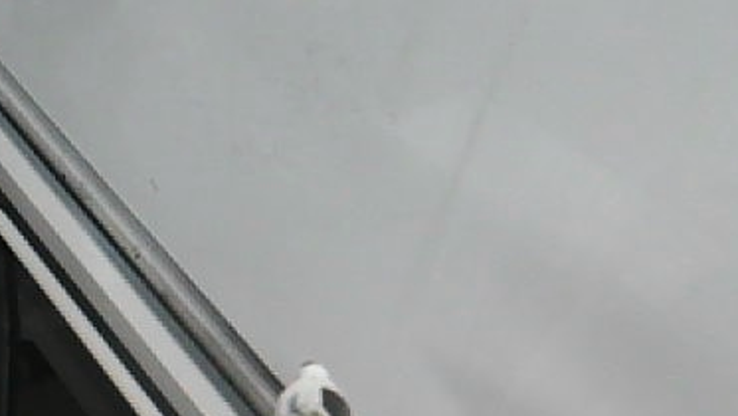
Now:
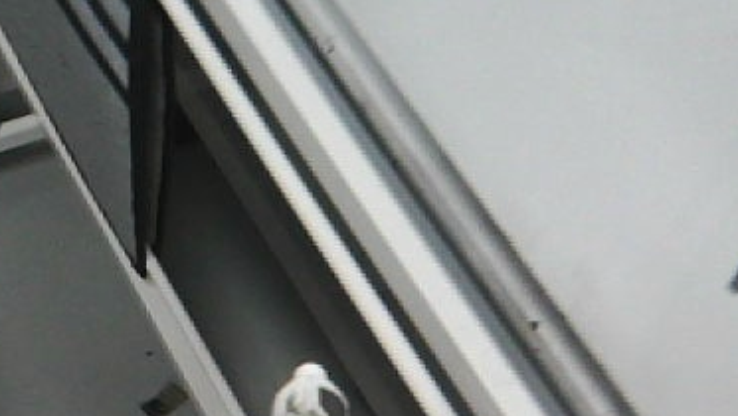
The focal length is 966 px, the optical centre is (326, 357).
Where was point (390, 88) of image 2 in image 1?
[185, 281]
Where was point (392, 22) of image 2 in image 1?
[179, 230]
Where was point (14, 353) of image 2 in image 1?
out of view
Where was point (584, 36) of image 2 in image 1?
[306, 225]
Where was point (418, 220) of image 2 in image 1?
[221, 389]
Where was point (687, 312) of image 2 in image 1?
out of view
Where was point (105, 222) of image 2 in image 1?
out of view
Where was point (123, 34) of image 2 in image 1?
out of view
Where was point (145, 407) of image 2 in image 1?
out of view
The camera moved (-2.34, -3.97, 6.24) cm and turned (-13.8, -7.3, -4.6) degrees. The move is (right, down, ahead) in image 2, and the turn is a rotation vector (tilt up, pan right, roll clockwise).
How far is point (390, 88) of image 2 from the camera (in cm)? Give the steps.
Match in image 1: (185, 281)
Lens distortion: small
Corrected for the turn = (185, 281) rotated by (13.8, 7.3, 4.6) degrees = (322, 33)
Shift in x = 322 - 390 = -68 px
Pixels from centre = 322 - 326 = -4 px
Depth = (focal length · move right - pixels from centre · move ahead) / shift = (966 · (-2.34) - (-4) · 6.24) / (-68) = (-2260.44 - (-24.96)) / (-68) = -2235.48 / (-68) = 32.9 cm
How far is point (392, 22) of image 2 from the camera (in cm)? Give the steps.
Match in image 1: (179, 230)
Lens distortion: small
Corrected for the turn = (179, 230) rotated by (13.8, 7.3, 4.6) degrees = (319, -24)
Shift in x = 319 - 392 = -73 px
Pixels from centre = 319 - 326 = -7 px
Depth = (focal length · move right - pixels from centre · move ahead) / shift = (966 · (-2.34) - (-7) · 6.24) / (-73) = (-2260.44 - (-43.68)) / (-73) = -2216.76 / (-73) = 30.4 cm
